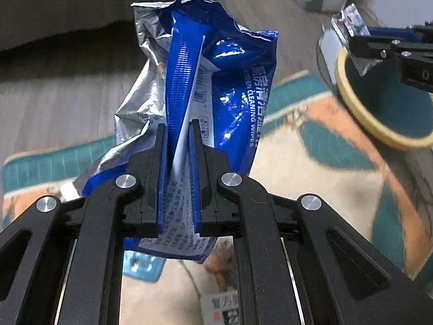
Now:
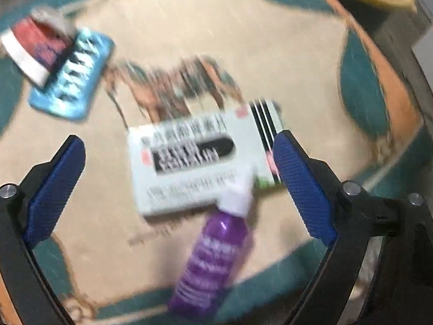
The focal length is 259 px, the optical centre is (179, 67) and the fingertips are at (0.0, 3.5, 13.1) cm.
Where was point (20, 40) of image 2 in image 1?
[79, 191]
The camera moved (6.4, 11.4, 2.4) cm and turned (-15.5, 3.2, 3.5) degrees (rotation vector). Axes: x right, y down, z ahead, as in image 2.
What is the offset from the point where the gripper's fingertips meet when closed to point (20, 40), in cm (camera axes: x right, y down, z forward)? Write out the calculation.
Match in image 1: (79, 191)
Lens distortion: too large to triangulate
Depth by eye ≈ 25.0 cm
Right of the camera ≈ -17.9 cm
Down from the camera ≈ -3.1 cm
From the fingertips = (right, down, depth) - fingertips = (-17.9, -3.1, 25.0) - (0.0, 3.5, 13.1) = (-17.9, -6.6, 11.9) cm
Between the fingers? no
